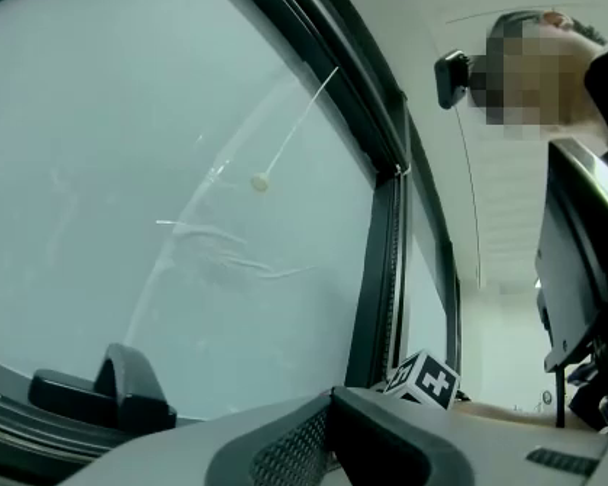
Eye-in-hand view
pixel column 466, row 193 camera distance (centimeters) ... 163
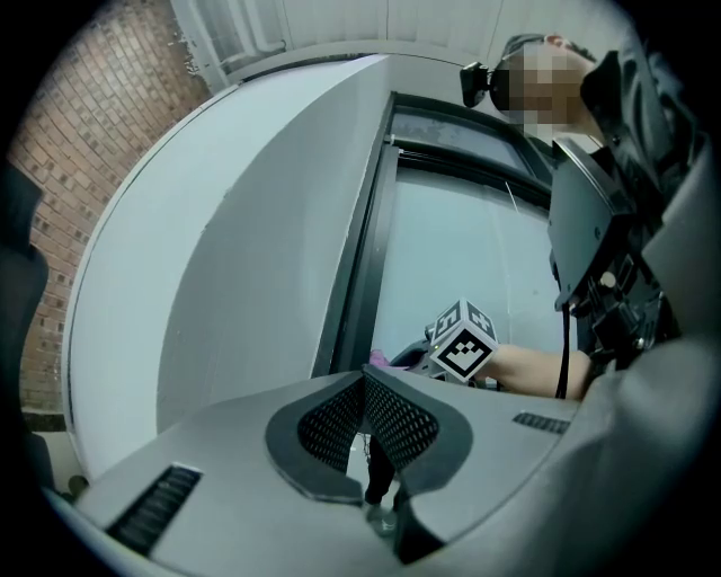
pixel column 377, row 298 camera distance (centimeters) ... 35
